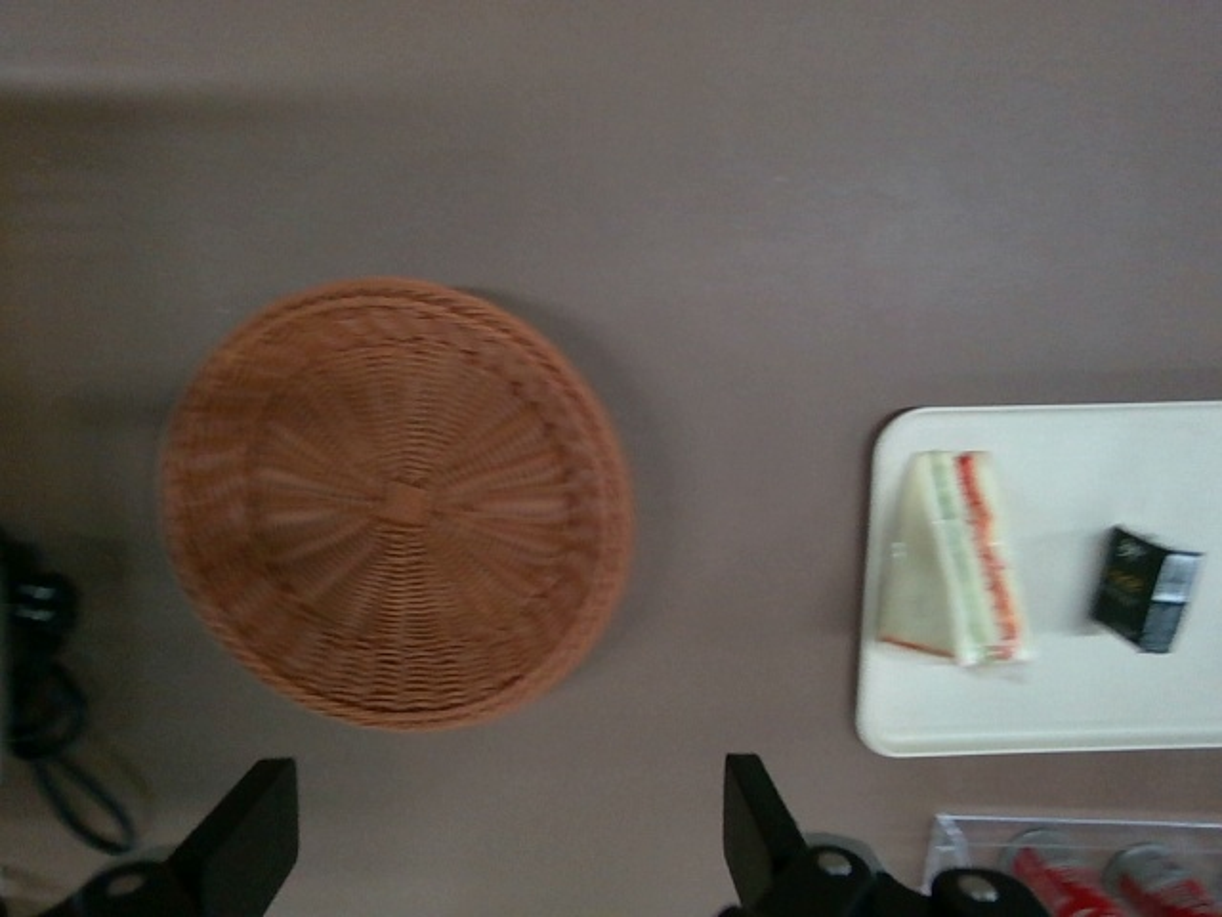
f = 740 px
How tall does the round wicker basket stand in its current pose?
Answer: 53 mm.
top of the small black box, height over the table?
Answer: 63 mm.
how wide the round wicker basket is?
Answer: 295 mm.
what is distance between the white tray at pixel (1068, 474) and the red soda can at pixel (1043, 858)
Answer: 310 mm.
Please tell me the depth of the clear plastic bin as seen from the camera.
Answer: 576 mm.
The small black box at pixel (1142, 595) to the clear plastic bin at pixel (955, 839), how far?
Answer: 241 mm.
